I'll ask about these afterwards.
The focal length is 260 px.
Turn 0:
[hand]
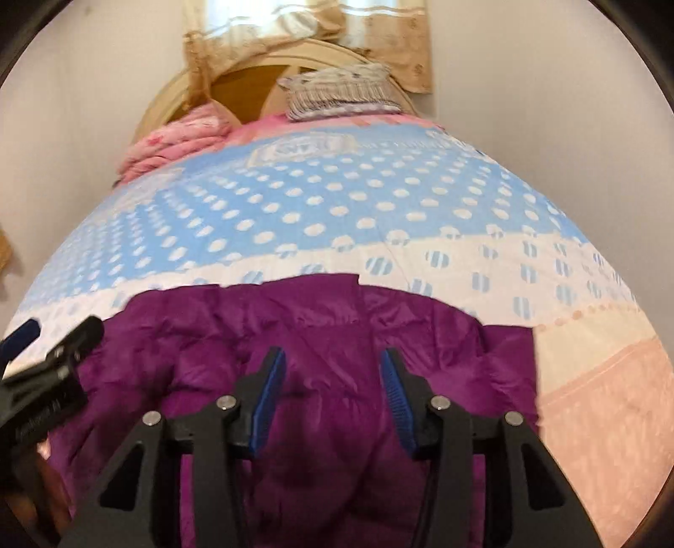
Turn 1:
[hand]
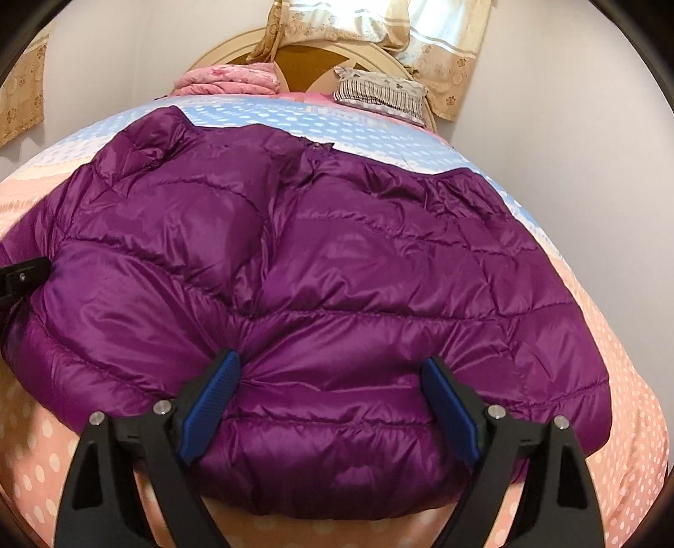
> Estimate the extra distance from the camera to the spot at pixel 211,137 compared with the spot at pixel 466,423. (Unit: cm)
11.6 cm.
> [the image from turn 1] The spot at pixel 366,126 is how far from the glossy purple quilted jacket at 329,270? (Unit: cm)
80.6 cm.
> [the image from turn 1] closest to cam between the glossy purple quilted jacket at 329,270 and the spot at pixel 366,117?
The glossy purple quilted jacket at 329,270.
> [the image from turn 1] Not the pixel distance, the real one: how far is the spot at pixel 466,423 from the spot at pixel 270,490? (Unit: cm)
6.6 cm.
